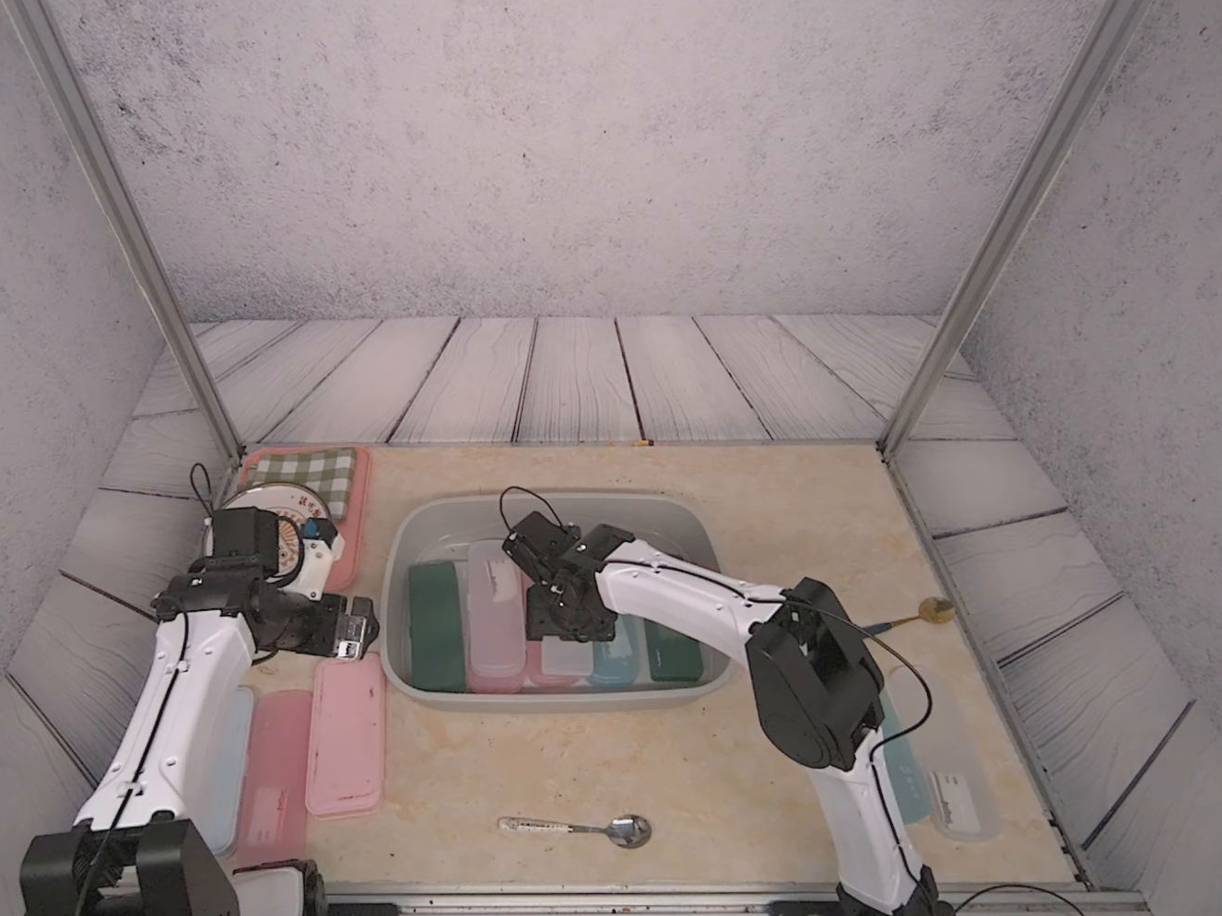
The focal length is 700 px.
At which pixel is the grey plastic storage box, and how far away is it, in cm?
(445, 622), 96.5 cm
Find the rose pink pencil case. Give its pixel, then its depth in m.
(274, 811), 0.824 m
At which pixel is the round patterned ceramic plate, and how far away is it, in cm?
(291, 504), 112.1 cm
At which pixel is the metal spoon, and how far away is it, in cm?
(632, 831), 79.6 cm
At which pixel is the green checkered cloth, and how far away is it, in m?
(326, 471), 1.185 m
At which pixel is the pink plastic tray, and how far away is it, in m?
(351, 531), 1.110 m
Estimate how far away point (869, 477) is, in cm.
119.7
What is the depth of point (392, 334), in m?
1.094
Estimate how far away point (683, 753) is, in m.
0.881
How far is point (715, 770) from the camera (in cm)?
86.6
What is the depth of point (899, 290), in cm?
104.2
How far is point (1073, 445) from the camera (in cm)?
86.5
